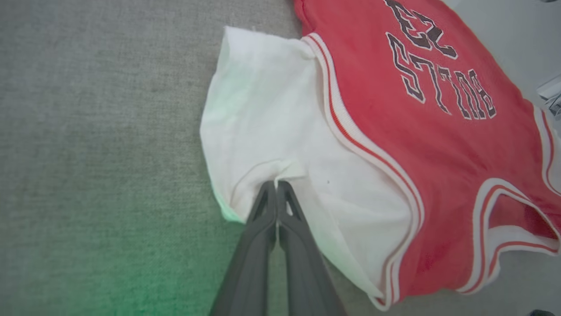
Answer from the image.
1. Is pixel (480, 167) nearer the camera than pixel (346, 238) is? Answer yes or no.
No
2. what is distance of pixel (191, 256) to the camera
Roughly 8.6 cm from the viewpoint.
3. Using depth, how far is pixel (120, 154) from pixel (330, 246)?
Looks like 10.3 cm.
